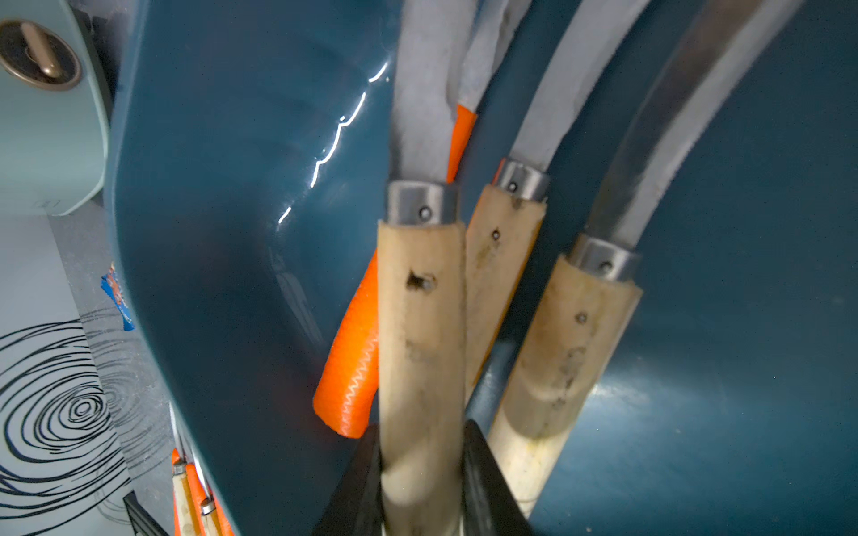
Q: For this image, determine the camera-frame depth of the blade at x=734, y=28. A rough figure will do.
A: 6 cm
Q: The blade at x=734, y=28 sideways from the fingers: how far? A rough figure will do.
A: 7 cm right
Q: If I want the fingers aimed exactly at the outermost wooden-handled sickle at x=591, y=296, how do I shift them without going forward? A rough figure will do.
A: 4 cm right, 5 cm up
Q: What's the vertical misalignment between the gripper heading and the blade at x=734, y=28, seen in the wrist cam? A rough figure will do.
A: 10 cm up
